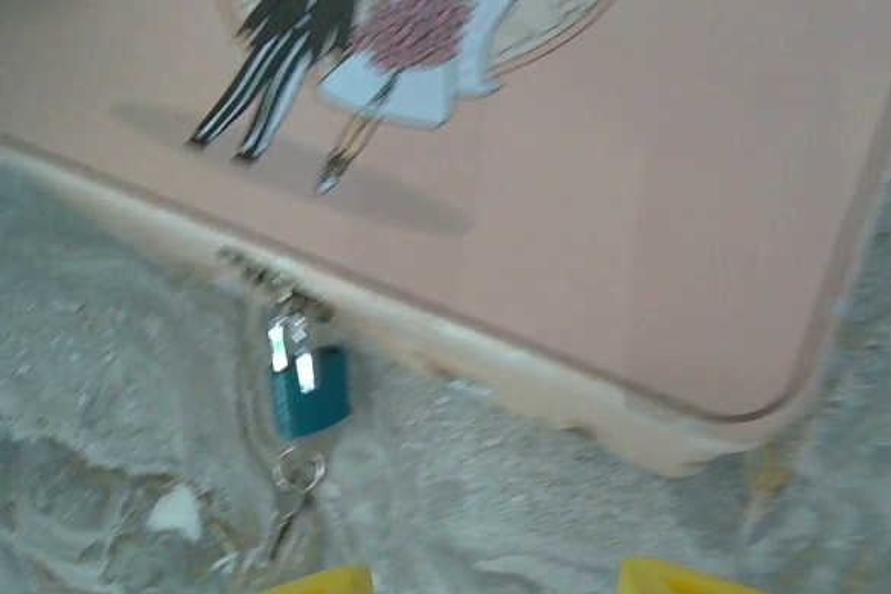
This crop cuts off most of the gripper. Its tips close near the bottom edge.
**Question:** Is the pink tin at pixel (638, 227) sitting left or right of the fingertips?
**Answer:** right

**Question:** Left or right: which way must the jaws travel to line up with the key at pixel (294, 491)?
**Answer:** left

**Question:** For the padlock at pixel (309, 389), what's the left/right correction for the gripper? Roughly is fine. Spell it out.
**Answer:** left by six centimetres

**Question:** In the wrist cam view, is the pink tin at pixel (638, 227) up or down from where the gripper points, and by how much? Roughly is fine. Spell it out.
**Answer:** up by five centimetres

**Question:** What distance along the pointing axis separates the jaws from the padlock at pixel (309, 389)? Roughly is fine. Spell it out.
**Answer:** ten centimetres

